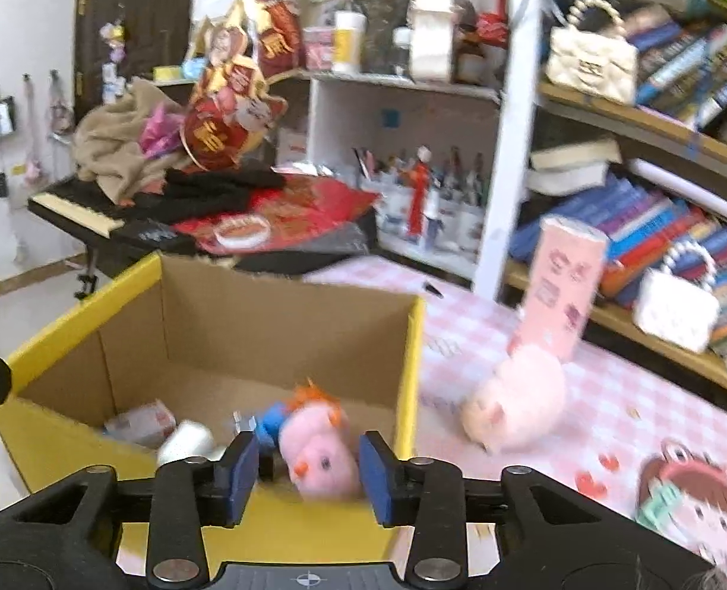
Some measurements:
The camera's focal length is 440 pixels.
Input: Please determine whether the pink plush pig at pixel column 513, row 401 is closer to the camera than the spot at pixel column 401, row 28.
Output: Yes.
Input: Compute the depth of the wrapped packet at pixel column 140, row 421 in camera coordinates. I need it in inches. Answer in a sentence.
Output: In camera coordinates, the wrapped packet at pixel column 140, row 421 has a depth of 12.1 inches.
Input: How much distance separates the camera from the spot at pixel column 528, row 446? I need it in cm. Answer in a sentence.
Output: Along the camera's viewing axis, the spot at pixel column 528, row 446 is 37.4 centimeters out.
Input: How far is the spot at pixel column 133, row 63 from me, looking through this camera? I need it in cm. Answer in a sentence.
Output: Measured from the camera, the spot at pixel column 133, row 63 is 151.1 centimeters away.
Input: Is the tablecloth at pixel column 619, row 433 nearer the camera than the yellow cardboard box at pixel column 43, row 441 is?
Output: No.
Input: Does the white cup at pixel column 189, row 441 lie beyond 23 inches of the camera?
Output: No.
